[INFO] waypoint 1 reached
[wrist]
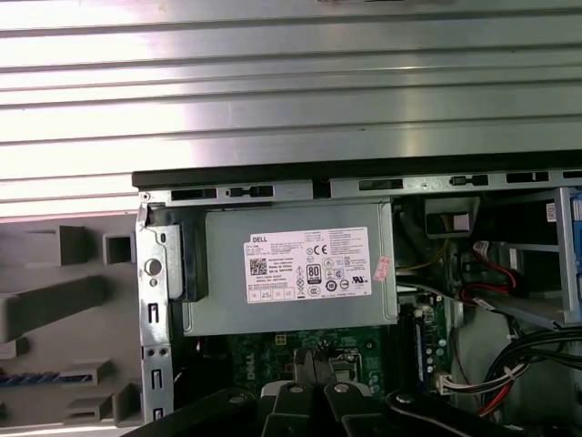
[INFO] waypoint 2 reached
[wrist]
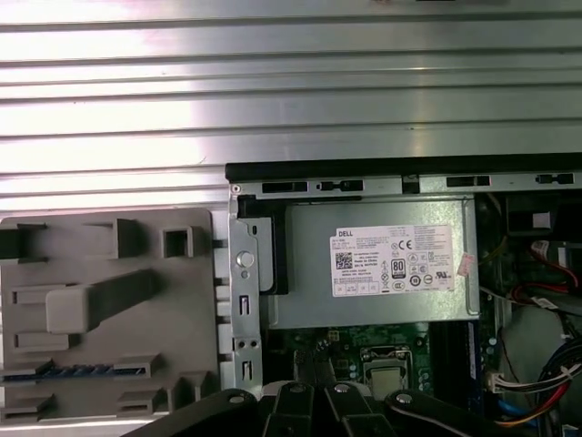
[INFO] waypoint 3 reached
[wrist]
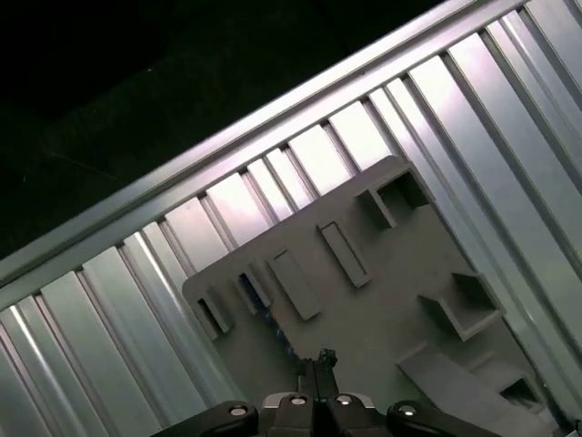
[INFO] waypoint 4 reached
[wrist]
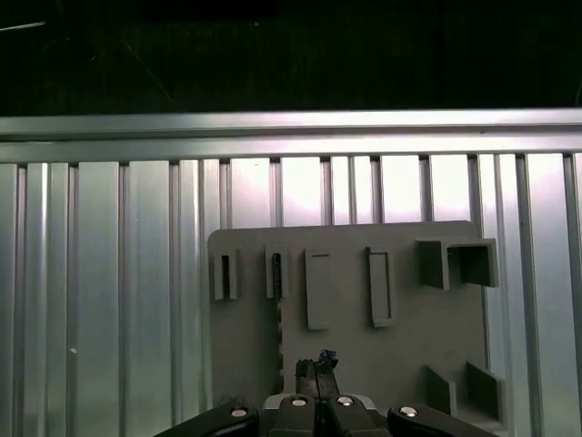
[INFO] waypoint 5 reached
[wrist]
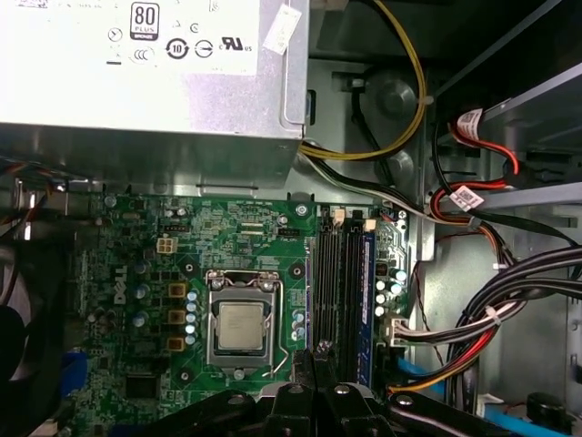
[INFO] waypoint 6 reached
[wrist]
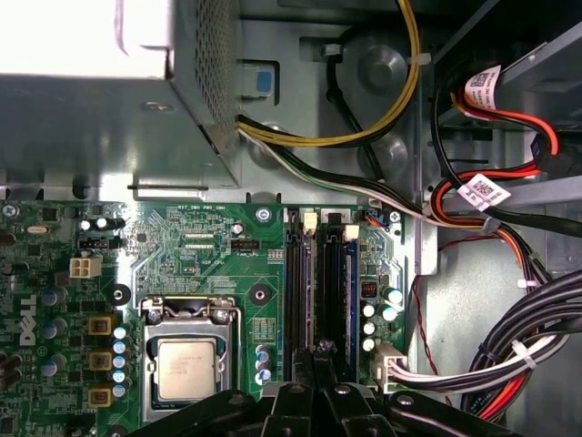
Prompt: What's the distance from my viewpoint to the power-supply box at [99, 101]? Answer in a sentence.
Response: From the viewpoint of this photo, the power-supply box at [99, 101] is 2.6 inches away.

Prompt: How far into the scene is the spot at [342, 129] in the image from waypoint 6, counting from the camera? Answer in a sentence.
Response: The spot at [342, 129] in the image from waypoint 6 appears at a camera distance of 8.4 inches.

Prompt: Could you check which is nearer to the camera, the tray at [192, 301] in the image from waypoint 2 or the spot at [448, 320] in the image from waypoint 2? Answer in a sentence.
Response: When the tray at [192, 301] in the image from waypoint 2 and the spot at [448, 320] in the image from waypoint 2 are compared by distance to the camera, the closer is the spot at [448, 320] in the image from waypoint 2.

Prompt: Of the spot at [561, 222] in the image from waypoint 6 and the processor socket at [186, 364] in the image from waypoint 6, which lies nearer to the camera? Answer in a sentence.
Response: In the depth comparison of the spot at [561, 222] in the image from waypoint 6 and the processor socket at [186, 364] in the image from waypoint 6, the closer one is the spot at [561, 222] in the image from waypoint 6.

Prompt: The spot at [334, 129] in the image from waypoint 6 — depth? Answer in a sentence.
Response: The depth at the spot at [334, 129] in the image from waypoint 6 is 8.3 inches.

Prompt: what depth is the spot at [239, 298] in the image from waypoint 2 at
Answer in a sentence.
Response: From the look of it, the spot at [239, 298] in the image from waypoint 2 is 8.2 inches from the camera.

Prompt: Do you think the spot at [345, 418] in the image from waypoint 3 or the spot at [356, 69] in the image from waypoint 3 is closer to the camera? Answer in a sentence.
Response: Of the spot at [345, 418] in the image from waypoint 3 and the spot at [356, 69] in the image from waypoint 3, the shallower in depth is the spot at [345, 418] in the image from waypoint 3.

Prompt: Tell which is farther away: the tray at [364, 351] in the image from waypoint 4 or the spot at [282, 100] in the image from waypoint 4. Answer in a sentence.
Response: Between the tray at [364, 351] in the image from waypoint 4 and the spot at [282, 100] in the image from waypoint 4, the one lying at greater depth is the spot at [282, 100] in the image from waypoint 4.

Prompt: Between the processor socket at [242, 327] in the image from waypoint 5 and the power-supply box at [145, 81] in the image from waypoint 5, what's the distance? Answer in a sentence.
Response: The segment joining the processor socket at [242, 327] in the image from waypoint 5 and the power-supply box at [145, 81] in the image from waypoint 5 has a length of 7.0 inches.

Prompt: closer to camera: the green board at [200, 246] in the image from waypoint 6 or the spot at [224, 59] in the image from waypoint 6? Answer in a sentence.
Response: Of the green board at [200, 246] in the image from waypoint 6 and the spot at [224, 59] in the image from waypoint 6, the one in front from the camera's view is the spot at [224, 59] in the image from waypoint 6.

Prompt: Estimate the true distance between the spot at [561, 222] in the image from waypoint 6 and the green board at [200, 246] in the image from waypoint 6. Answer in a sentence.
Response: Going straight from the spot at [561, 222] in the image from waypoint 6 to the green board at [200, 246] in the image from waypoint 6 covers 6.5 inches.

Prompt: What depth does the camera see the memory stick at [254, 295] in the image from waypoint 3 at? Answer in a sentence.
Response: The distance between the camera and the memory stick at [254, 295] in the image from waypoint 3 comes out to 10.4 inches.

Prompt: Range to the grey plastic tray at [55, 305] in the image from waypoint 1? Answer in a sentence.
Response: The distance between the camera and the grey plastic tray at [55, 305] in the image from waypoint 1 comes out to 11.4 inches.

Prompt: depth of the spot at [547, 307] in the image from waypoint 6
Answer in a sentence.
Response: The spot at [547, 307] in the image from waypoint 6 sits 5.8 inches from the camera.

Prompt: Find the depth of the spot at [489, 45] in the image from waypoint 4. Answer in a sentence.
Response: The spot at [489, 45] in the image from waypoint 4 is at a depth of 42.9 inches.

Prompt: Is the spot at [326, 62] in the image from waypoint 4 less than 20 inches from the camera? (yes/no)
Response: No.

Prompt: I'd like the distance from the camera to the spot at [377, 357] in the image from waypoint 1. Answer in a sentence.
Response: The distance between the camera and the spot at [377, 357] in the image from waypoint 1 comes out to 14.3 inches.

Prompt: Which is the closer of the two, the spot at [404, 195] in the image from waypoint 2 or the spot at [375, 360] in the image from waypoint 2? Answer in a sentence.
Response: The spot at [404, 195] in the image from waypoint 2 and the spot at [375, 360] in the image from waypoint 2 differ in depth, and the closer of them is the spot at [404, 195] in the image from waypoint 2.

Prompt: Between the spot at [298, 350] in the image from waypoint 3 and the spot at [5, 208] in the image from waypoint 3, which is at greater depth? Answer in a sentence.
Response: Out of the spot at [298, 350] in the image from waypoint 3 and the spot at [5, 208] in the image from waypoint 3, the one further from the camera is the spot at [5, 208] in the image from waypoint 3.

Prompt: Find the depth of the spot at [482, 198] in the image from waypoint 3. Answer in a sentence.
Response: Looking through the camera, the spot at [482, 198] in the image from waypoint 3 is about 11.8 inches away.

